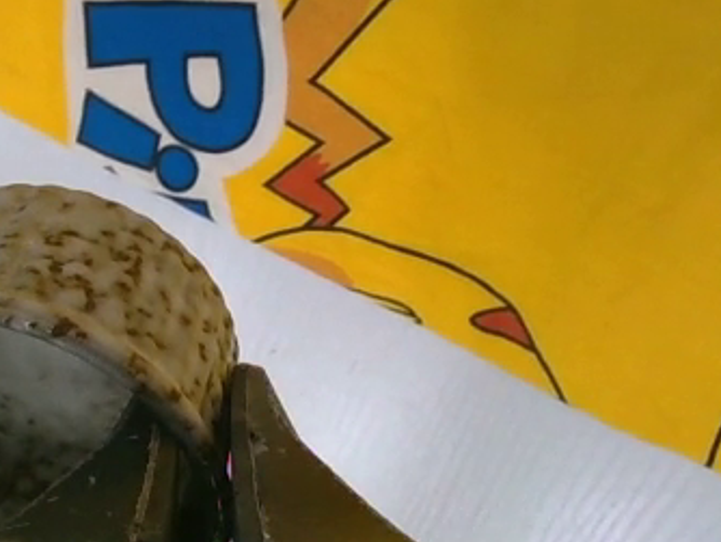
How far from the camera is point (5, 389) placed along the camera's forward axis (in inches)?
5.94

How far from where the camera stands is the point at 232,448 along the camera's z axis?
0.337 feet

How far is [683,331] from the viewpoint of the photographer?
0.821 ft

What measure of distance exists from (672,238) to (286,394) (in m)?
0.148

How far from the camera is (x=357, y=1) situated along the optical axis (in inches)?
9.44

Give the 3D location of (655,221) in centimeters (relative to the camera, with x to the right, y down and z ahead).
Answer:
(7.7, -1.3, 23.8)

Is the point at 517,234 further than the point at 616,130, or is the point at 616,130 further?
the point at 517,234

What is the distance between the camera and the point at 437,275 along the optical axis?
271 mm

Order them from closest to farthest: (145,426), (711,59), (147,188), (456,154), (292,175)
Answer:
(145,426)
(711,59)
(456,154)
(292,175)
(147,188)

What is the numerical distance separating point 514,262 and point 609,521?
97 mm

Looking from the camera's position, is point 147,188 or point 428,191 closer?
point 428,191

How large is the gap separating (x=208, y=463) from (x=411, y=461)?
22.1 cm

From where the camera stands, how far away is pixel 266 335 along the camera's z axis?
0.311 metres

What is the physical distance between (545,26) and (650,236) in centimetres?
6.3

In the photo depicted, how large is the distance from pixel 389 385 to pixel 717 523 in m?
0.108

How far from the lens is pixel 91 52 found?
28.0cm

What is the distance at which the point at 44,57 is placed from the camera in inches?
11.35

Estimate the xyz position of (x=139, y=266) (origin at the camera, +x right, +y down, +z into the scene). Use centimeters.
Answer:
(-3.3, -0.1, 12.4)

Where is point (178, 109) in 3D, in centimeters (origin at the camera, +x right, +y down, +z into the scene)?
(-6.2, -5.5, 27.9)

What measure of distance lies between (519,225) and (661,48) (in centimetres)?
6.1

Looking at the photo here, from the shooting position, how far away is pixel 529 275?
10.21 inches

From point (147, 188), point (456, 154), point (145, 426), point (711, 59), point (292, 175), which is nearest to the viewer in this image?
point (145, 426)

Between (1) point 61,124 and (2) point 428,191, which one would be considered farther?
(1) point 61,124
